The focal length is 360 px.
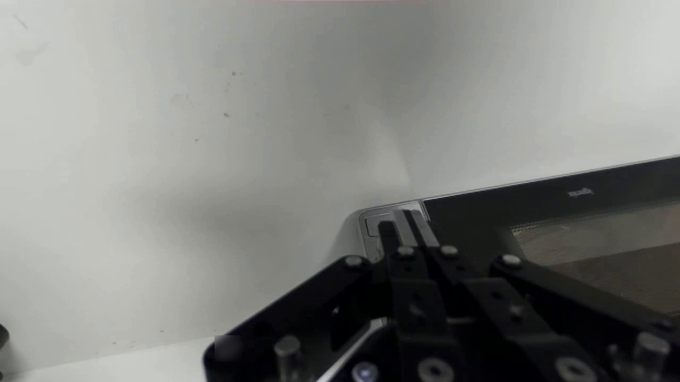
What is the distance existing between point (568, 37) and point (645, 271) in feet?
0.772

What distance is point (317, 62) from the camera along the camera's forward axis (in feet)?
0.968

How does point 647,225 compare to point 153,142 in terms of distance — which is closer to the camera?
point 153,142

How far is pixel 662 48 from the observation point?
0.332 metres

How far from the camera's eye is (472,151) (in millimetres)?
394

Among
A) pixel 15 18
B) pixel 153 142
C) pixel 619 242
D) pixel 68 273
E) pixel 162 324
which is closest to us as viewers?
pixel 15 18

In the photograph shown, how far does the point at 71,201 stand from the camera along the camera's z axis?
1.207 ft

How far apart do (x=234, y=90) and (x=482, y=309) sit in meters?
0.267

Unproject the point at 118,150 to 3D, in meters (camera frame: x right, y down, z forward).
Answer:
(-0.196, -0.036, 0.330)

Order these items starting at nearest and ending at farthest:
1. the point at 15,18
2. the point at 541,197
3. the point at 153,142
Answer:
1. the point at 15,18
2. the point at 153,142
3. the point at 541,197

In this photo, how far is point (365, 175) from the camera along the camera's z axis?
39.9 cm

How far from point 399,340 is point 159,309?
1.840 ft

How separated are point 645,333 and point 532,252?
1.030 feet

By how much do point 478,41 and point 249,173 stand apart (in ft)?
0.798

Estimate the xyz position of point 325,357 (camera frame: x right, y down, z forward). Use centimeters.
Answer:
(-0.3, 4.8, 10.5)

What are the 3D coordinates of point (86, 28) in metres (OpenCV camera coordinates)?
(-0.172, -0.113, 0.253)

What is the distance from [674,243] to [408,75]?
0.322 m

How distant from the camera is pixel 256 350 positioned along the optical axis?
0.279 ft

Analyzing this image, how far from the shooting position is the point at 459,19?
0.937 feet

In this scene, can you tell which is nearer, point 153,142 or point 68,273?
point 153,142

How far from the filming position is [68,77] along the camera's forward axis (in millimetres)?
276

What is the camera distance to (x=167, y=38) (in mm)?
265
